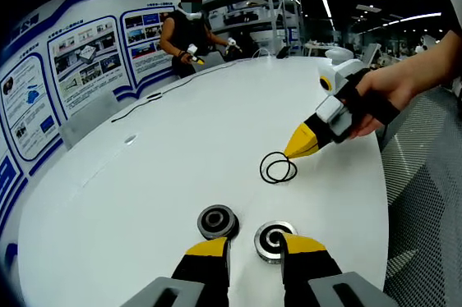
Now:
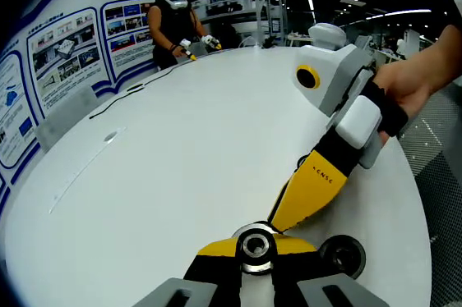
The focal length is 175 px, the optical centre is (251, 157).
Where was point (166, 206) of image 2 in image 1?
[166, 192]
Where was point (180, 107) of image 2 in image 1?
[190, 116]
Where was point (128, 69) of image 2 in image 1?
[149, 75]
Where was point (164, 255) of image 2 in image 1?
[158, 224]
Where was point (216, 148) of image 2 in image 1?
[210, 152]
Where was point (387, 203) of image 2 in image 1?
[343, 204]
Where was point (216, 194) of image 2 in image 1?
[202, 185]
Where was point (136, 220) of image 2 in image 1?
[143, 201]
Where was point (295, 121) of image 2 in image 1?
[279, 131]
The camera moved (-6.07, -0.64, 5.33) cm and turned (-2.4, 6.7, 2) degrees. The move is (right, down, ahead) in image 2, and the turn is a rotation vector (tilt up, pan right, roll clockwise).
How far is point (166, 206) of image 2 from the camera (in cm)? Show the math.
In image 1: (166, 192)
Lens distortion: too large to triangulate
Estimated depth ~ 17.3 cm
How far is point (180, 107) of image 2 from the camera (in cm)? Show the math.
In image 1: (190, 116)
Lens distortion: too large to triangulate
Estimated depth ~ 38.3 cm
